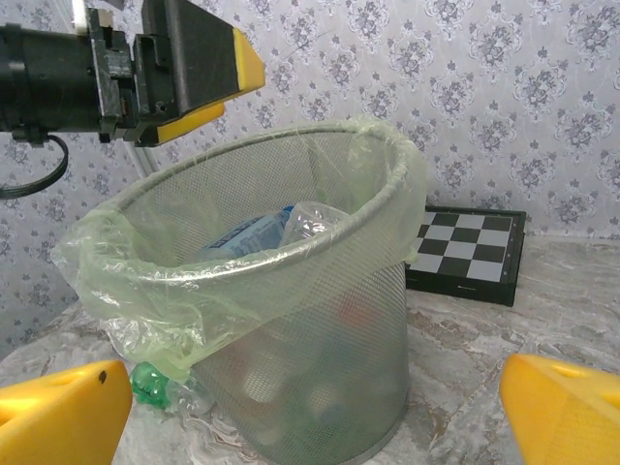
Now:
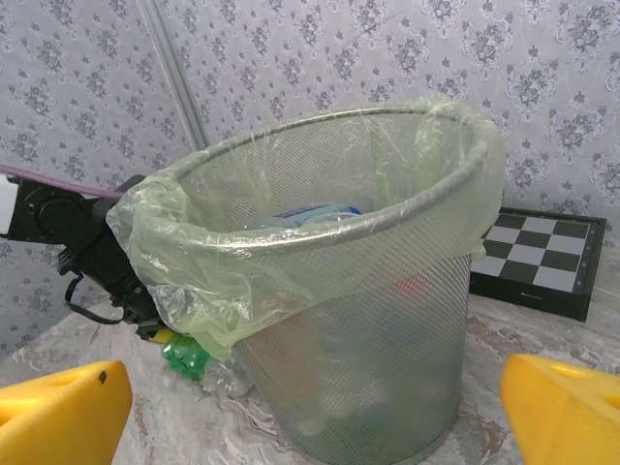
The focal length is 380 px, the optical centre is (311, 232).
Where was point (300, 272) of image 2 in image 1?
[246, 297]
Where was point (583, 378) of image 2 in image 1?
on the gripper
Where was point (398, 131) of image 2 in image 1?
[333, 148]
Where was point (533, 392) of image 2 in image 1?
on the gripper
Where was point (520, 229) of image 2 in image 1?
[454, 226]
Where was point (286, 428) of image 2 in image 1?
[249, 439]
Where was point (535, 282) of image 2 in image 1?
[468, 275]
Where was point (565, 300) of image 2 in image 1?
[495, 289]
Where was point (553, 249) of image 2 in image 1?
[483, 243]
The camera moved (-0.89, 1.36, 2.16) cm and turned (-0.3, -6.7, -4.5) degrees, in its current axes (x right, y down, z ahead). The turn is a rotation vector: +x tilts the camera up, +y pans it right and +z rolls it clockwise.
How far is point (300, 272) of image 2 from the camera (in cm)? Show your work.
In image 1: (246, 297)
Lens distortion: small
Corrected for the turn = (246, 297) rotated by (0.3, 6.7, 4.5) degrees = (286, 291)
Disparity in y = 291 - 272 = 19 px
Pixels from centre = 291 - 232 = 59 px
Depth = (focal length * move down - pixels from centre * move ahead) / disparity = (380 * 1.36 - 59 * 2.16) / 19 = (516.8 - 127.44) / 19 = 389.36 / 19 = 20.5 cm
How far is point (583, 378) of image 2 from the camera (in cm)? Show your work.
In image 1: it moves with the camera, so can't triangulate
Estimated depth: about 7.5 cm
